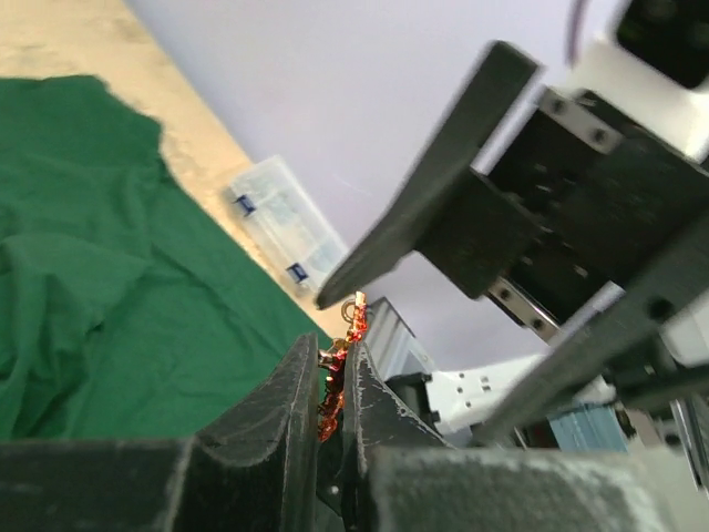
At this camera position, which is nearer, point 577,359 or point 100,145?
point 577,359

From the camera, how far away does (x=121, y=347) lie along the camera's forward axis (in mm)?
466

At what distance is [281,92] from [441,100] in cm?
25.4

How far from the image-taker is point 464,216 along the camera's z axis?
21.5cm

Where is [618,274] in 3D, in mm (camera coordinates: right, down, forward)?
(102, 3, 182)

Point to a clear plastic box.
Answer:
[288,227]

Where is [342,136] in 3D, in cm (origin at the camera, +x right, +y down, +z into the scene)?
(-1.8, -20.5, 76.3)

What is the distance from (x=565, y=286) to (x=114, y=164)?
0.520 m

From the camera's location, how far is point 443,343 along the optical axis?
89.3cm

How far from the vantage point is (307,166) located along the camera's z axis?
2.644 ft

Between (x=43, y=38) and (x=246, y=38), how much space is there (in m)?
0.276

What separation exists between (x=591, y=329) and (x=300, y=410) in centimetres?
11.8

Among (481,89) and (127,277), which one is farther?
(127,277)

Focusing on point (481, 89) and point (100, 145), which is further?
point (100, 145)

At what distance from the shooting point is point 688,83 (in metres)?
0.170

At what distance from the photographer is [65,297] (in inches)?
13.29

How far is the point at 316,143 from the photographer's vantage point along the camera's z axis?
783 millimetres

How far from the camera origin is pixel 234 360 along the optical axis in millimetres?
562
